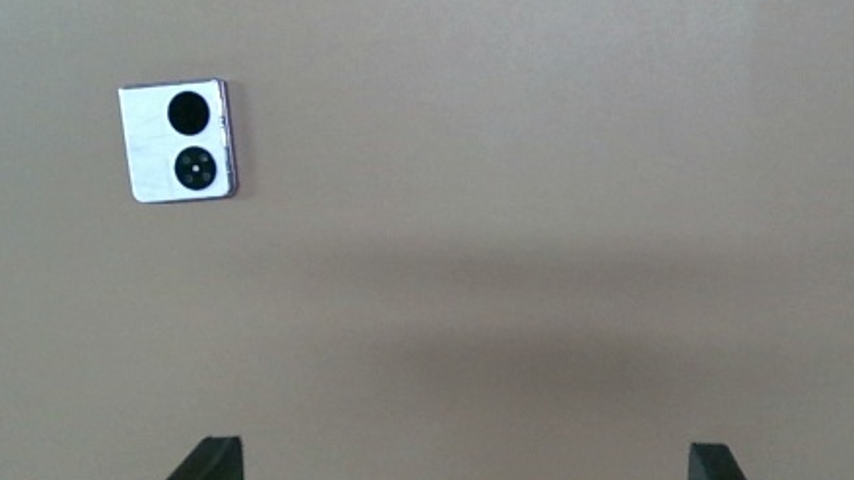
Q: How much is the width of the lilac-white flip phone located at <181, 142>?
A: Something like 7.9 centimeters.
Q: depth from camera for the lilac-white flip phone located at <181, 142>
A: It's roughly 54.1 centimeters from the lens.
